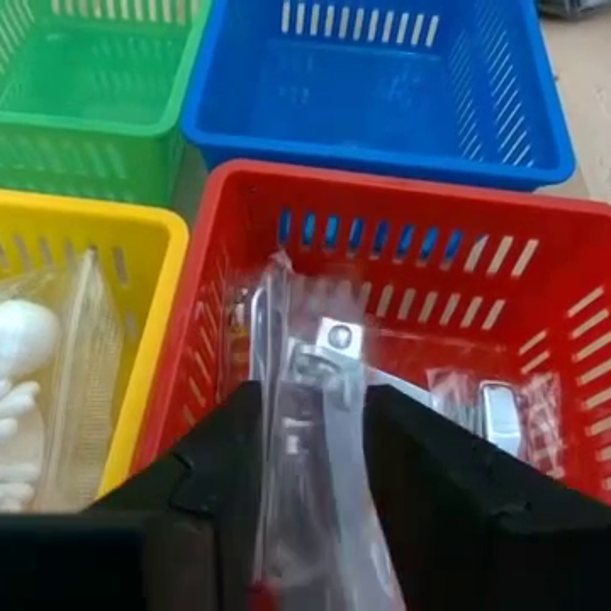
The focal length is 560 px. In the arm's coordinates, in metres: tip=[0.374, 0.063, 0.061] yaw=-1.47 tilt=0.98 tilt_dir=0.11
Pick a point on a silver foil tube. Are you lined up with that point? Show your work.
Silver foil tube: pixel (309, 401)
Going straight down, the gripper lands at: (299, 468)
Offset right in the image ≈ 0.004 m
Offset up in the image ≈ 0.017 m
Image right, in the arm's axes = (cos(yaw), sin(yaw)) = (cos(-1.47), sin(-1.47)) = (0.101, -0.995)
Image up, in the arm's axes = (-sin(yaw), cos(yaw)) = (0.995, 0.101)
Move = offset right × image right + offset up × image up = 0.004 × (0.101, -0.995) + 0.017 × (0.995, 0.101) = (0.017, -0.002) m
Target = tip + move = (0.374, 0.063) + (0.017, -0.002) = (0.391, 0.061) m
Distance to move = √(0.017² + (-0.002)²) = 0.017 m
Lined up (within 0.02 m)? 0.017 < 0.02, so yes
